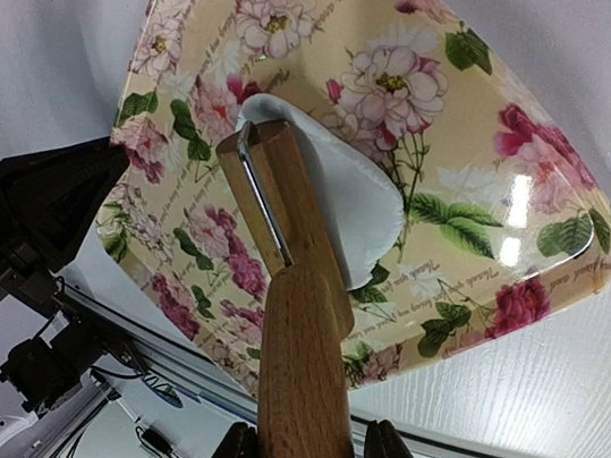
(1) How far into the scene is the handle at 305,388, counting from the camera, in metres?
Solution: 0.092
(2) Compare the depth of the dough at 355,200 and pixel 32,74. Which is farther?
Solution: pixel 32,74
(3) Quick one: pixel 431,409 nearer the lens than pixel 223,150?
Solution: No
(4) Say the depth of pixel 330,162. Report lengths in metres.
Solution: 0.150
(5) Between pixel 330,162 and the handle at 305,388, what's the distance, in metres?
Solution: 0.088
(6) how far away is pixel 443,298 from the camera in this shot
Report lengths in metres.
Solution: 0.173
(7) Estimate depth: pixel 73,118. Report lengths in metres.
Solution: 0.260
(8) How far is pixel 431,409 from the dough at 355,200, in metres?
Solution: 0.161
